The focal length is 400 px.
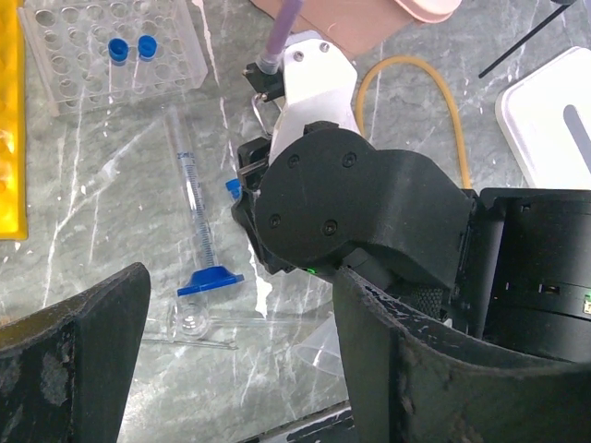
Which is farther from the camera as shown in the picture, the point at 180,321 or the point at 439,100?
the point at 439,100

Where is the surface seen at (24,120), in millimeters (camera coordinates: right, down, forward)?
(-219, -82, 301)

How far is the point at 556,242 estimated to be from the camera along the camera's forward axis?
0.167 meters

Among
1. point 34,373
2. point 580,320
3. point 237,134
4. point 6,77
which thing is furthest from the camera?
point 237,134

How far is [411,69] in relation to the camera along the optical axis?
483 millimetres

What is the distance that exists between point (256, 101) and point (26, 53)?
20.3 cm

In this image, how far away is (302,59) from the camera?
8.98 inches

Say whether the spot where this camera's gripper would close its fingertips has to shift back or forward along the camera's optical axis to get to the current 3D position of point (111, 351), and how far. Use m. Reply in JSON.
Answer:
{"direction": "back", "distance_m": 0.043}

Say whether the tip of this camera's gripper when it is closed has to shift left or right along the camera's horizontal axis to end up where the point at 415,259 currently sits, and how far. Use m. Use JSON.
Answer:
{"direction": "right", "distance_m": 0.061}

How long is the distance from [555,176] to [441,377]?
0.583 meters

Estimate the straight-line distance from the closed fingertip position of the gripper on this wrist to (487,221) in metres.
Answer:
0.112

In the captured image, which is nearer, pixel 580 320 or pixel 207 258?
pixel 580 320

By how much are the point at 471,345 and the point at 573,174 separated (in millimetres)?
595

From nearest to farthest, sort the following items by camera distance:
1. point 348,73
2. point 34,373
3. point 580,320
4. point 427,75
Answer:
point 34,373 → point 580,320 → point 348,73 → point 427,75

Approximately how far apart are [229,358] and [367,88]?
12.65 inches

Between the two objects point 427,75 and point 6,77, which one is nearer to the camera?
point 6,77

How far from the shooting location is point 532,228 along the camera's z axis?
17.5cm

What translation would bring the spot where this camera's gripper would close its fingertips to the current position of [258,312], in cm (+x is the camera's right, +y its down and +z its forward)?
(-1.5, 6.8, 22.7)

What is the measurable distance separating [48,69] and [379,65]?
33.8cm

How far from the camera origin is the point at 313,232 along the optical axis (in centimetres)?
14.9

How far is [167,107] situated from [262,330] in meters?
0.226

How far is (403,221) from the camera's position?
0.445 feet

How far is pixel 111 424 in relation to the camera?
10.6 centimetres

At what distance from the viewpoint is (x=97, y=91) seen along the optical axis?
0.329 meters

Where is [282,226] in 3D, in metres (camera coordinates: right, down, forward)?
(-0.006, 0.002, 0.159)

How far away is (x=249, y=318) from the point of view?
14.60 inches

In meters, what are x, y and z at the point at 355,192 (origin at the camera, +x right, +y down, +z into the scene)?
(0.021, -0.010, 0.146)
